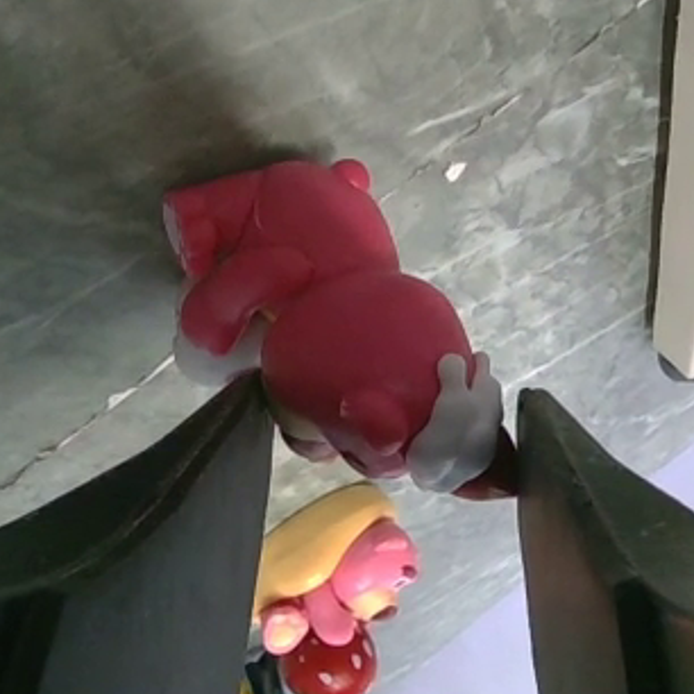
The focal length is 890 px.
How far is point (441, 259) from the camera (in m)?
0.22
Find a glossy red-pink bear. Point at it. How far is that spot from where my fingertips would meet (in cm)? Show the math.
Where the fingertips would meet: at (396, 399), depth ≈ 14.9 cm
Glossy red-pink bear: at (302, 298), depth ≈ 13.8 cm
Forward = object depth - fingertip depth = 13.8 - 14.9 = -1.1 cm
Right of the fingertips ≈ -1.4 cm
Down from the fingertips ≈ -1.7 cm
Straight-line distance = √(forward² + right² + down²) = √((-1.1)² + (-1.4)² + (-1.7)²) = 2.5 cm
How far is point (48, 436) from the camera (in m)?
0.17
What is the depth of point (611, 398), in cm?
43.5
